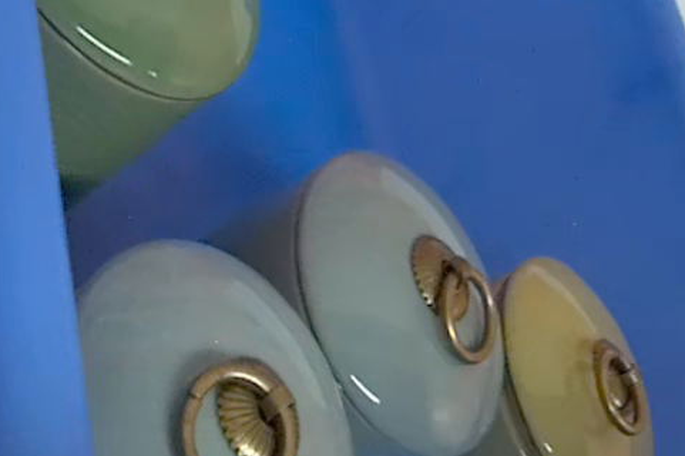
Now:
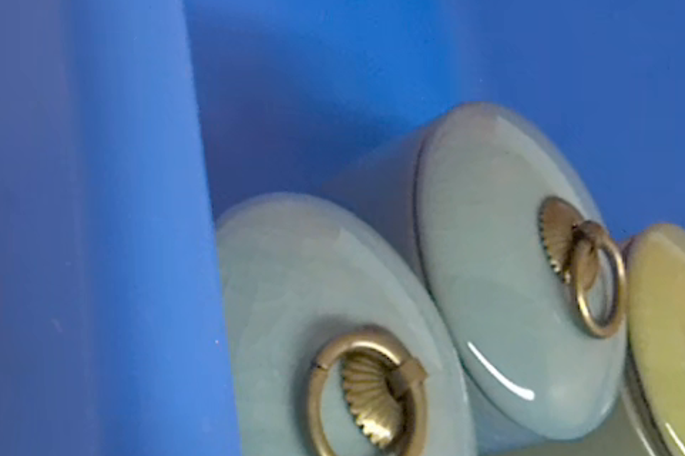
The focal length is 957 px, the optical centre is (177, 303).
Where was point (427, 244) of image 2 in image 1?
[308, 283]
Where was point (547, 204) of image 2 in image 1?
[419, 242]
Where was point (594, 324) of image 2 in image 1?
[465, 351]
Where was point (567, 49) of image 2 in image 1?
[460, 97]
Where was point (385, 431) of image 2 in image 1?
[258, 453]
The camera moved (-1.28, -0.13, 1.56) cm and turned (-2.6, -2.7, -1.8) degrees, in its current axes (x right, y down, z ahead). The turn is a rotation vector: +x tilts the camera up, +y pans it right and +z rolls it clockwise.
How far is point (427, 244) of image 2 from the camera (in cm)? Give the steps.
Same point in image 1: (308, 283)
Lens distortion: small
Corrected for the turn = (308, 283) rotated by (2.6, 2.7, 1.8) degrees = (356, 244)
Shift in x = 356 - 427 = -71 px
Pixels from centre = 356 - 177 = 179 px
Depth = (focal length * move right - pixels from centre * move ahead) / shift = (957 * (-1.28) - 179 * 1.56) / (-71) = (-1224.96 - 279.24) / (-71) = -1504.2 / (-71) = 21.2 cm
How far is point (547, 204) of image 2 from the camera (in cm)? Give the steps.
Same point in image 1: (419, 242)
Lens distortion: small
Corrected for the turn = (419, 242) rotated by (2.6, 2.7, 1.8) degrees = (471, 206)
Shift in x = 471 - 547 = -76 px
Pixels from centre = 471 - 177 = 294 px
Depth = (focal length * move right - pixels from centre * move ahead) / shift = (957 * (-1.28) - 294 * 1.56) / (-76) = (-1224.96 - 458.64) / (-76) = -1683.6 / (-76) = 22.2 cm
